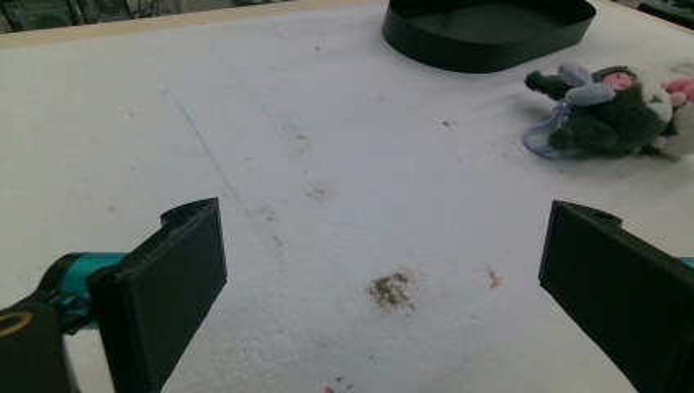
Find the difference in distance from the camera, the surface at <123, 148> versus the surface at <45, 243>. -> 5.2 centimetres
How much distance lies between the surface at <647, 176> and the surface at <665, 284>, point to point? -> 25.9 centimetres
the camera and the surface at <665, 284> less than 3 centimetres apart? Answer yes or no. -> no
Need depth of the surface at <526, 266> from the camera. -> 19.4 centimetres
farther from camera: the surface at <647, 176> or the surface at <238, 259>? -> the surface at <647, 176>
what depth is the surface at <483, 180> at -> 23.9 centimetres
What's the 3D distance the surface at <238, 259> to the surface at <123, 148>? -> 11.9 centimetres
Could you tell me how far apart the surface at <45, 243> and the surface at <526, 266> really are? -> 25.0 centimetres
